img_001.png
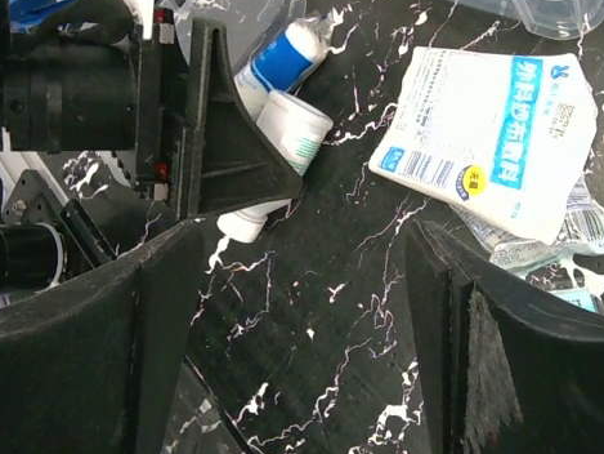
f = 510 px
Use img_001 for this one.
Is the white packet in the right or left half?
Right

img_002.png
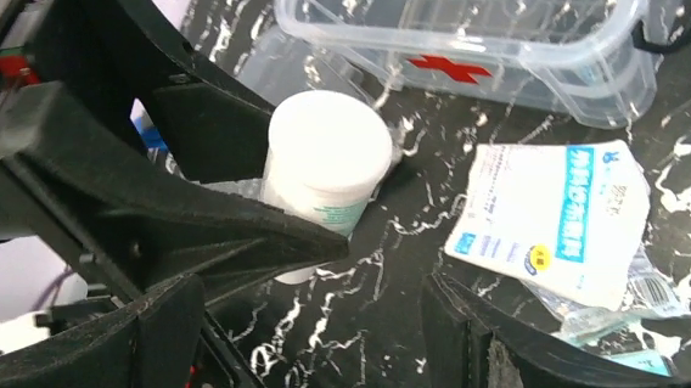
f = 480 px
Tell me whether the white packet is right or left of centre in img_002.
Right

